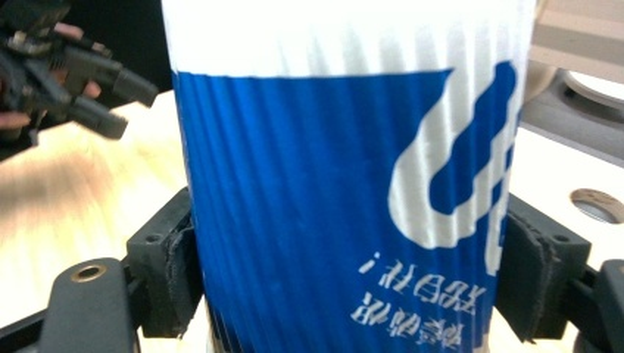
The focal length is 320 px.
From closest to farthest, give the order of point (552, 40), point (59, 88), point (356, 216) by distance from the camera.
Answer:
point (356, 216)
point (59, 88)
point (552, 40)

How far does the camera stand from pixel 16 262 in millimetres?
286

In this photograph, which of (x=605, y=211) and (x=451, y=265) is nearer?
(x=451, y=265)

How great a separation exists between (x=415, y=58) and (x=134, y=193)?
37.5 centimetres

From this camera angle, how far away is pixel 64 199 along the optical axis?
1.142ft

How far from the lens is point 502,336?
0.228m

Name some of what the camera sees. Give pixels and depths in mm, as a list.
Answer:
- cup [331, 183]: 47 mm

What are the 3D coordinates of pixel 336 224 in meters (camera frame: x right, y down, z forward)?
(0.004, 0.007, 0.049)

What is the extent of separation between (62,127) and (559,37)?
5.079 ft

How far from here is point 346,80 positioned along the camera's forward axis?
4.3cm

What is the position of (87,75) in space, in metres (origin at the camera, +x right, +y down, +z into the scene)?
(-0.218, -0.098, 0.309)

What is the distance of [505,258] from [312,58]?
0.221 ft

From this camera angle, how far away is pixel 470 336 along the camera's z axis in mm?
62

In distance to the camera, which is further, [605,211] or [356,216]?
[605,211]

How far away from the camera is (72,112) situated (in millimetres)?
258

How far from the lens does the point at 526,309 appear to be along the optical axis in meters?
0.070

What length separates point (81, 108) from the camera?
0.258 m

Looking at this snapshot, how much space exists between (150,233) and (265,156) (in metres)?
0.037
